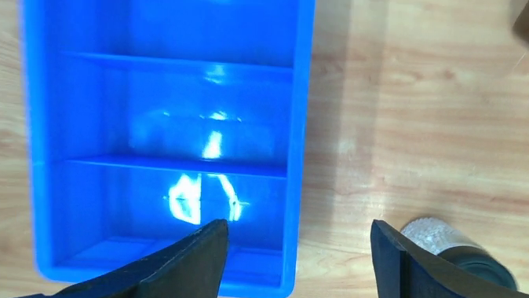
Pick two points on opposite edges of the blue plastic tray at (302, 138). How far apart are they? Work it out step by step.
Real size ≈ 20.0 cm
Edge pixels: (28, 148), (304, 148)
Size in the image = 304 - 28 = 276 px
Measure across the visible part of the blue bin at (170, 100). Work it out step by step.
Real size ≈ 20.0 cm
Edge pixels: (28, 148), (304, 148)
Size in the image = 304 - 28 = 276 px
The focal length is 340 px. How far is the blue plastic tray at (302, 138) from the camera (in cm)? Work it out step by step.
Depth = focal length * real size / size in the image = 340 * 20.0 / 276 = 24.6 cm
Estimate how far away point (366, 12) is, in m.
0.306
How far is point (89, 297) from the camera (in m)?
0.063
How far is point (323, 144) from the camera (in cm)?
32.4
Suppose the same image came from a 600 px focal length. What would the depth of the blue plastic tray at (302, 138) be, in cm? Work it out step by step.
Depth = focal length * real size / size in the image = 600 * 20.0 / 276 = 43.5 cm
